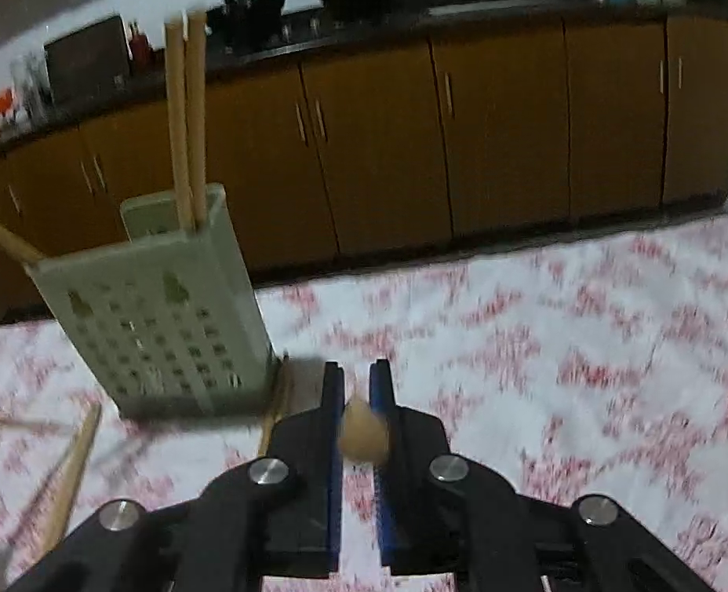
Query: Find the real distance, not the image one, between the point at (x=496, y=544) and the point at (x=165, y=125). Round it.
Result: I'd say 1.5 m.
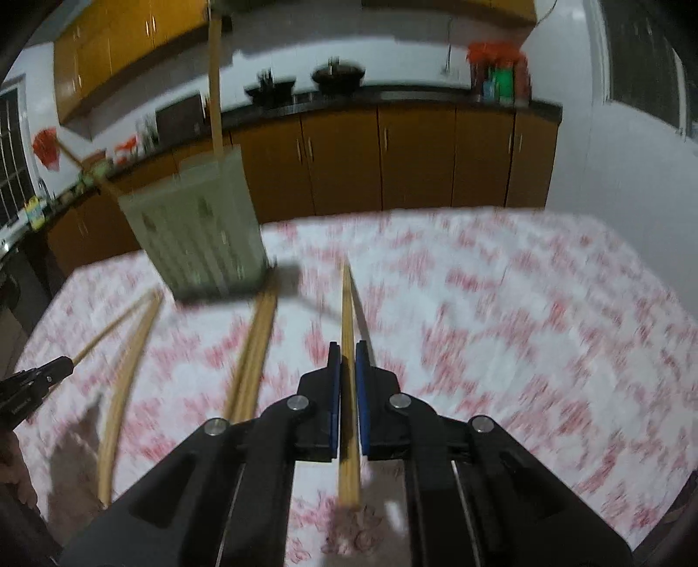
Query: Find the real distance, not the image one, between the point at (x=543, y=122) and the point at (x=265, y=114). Round it.
Result: I'd say 1.6 m.
